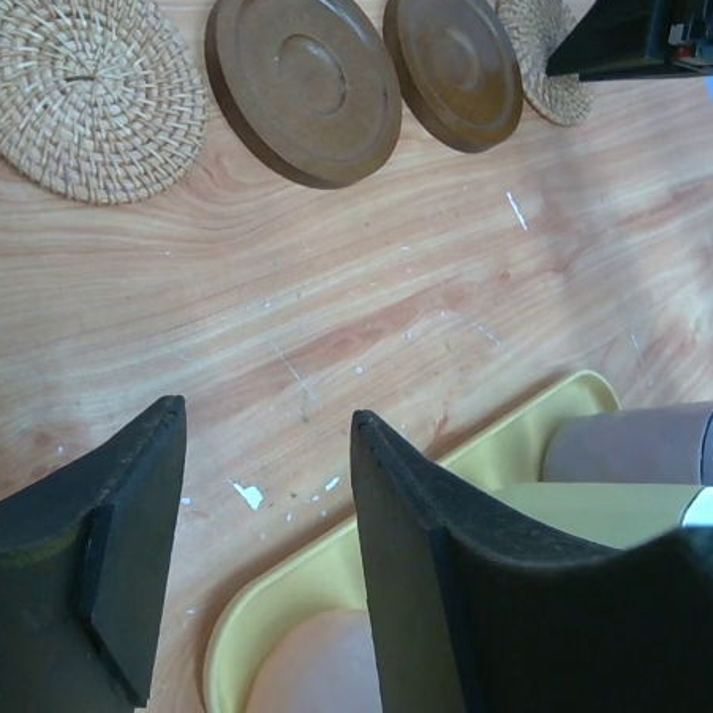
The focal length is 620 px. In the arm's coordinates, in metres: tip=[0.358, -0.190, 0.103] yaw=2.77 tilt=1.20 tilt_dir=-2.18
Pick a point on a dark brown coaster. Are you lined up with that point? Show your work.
Dark brown coaster: pixel (451, 48)
Where the gripper would land if it went straight down: (134, 442)
Error right in the image ≈ 0.167 m
Error up in the image ≈ 0.239 m
Image right, in the arm's axes = (cos(yaw), sin(yaw)) = (cos(2.77), sin(2.77)) = (-0.932, 0.363)
Image up, in the arm's axes = (-sin(yaw), cos(yaw)) = (-0.363, -0.932)
Move = error right · image right + error up · image up = 0.167 · (-0.932, 0.363) + 0.239 · (-0.363, -0.932) = (-0.242, -0.162) m
Target = tip + move = (0.358, -0.190) + (-0.242, -0.162) = (0.116, -0.352) m
Length of the move = √((-0.242)² + (-0.162)²) = 0.291 m
Lined up (within 0.02 m)? 0.291 ≥ 0.02, so no
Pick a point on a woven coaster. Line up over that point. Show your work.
Woven coaster: pixel (75, 76)
Where the gripper would land if it went straight down: (134, 442)
Error right in the image ≈ -0.039 m
Error up in the image ≈ 0.132 m
Image right, in the arm's axes = (cos(yaw), sin(yaw)) = (cos(2.77), sin(2.77)) = (-0.932, 0.363)
Image up, in the arm's axes = (-sin(yaw), cos(yaw)) = (-0.363, -0.932)
Move = error right · image right + error up · image up = -0.039 · (-0.932, 0.363) + 0.132 · (-0.363, -0.932) = (-0.012, -0.137) m
Target = tip + move = (0.358, -0.190) + (-0.012, -0.137) = (0.346, -0.327) m
Length of the move = √((-0.012)² + (-0.137)²) = 0.138 m
Lined up to begin with (within 0.02 m)? 0.138 ≥ 0.02, so no
